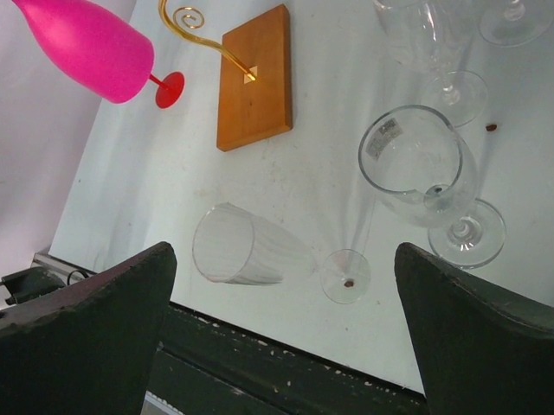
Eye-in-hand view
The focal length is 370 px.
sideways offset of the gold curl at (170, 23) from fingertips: 14.1 centimetres left
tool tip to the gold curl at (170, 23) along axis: 38.6 centimetres
